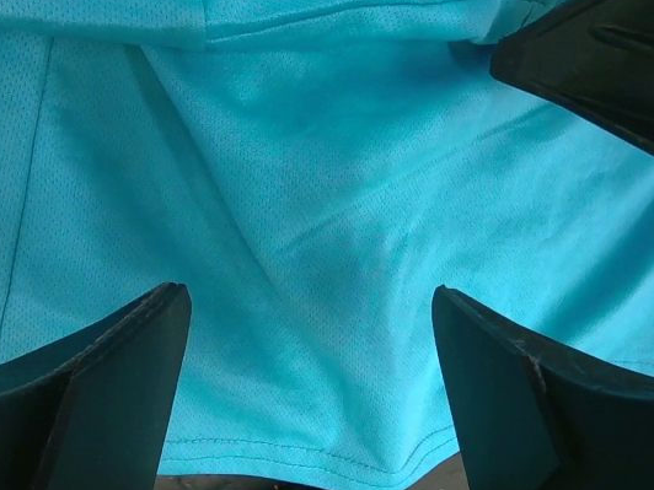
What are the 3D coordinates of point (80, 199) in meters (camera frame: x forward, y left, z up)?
(0.150, 0.077, 0.014)

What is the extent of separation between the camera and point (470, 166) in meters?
0.20

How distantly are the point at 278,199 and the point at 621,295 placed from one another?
0.20 metres

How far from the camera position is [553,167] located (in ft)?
0.73

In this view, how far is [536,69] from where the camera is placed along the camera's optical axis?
15.8cm

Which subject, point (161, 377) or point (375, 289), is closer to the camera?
point (161, 377)

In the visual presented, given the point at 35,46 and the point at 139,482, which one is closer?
the point at 139,482

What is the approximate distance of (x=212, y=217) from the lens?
0.550 feet

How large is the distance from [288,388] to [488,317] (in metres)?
0.10

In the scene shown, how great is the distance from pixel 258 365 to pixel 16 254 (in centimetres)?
9.2

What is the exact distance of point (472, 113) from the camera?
19.4cm

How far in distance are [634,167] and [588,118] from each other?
0.11m

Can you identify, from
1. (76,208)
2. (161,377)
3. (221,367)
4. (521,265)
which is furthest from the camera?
(521,265)

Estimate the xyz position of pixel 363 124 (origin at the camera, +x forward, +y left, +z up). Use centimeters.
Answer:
(17.3, -1.3, 4.3)

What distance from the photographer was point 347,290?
0.19m

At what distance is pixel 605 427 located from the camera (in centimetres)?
6.2

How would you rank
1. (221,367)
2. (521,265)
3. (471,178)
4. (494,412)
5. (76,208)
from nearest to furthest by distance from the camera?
1. (494,412)
2. (76,208)
3. (221,367)
4. (471,178)
5. (521,265)

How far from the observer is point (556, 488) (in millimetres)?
75

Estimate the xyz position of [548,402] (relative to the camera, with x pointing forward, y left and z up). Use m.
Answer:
(0.077, -0.036, -0.025)

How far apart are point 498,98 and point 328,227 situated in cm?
9.0

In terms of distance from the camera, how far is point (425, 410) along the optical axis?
219 millimetres

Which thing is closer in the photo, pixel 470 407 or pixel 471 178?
pixel 470 407

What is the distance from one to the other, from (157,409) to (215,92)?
3.65 inches
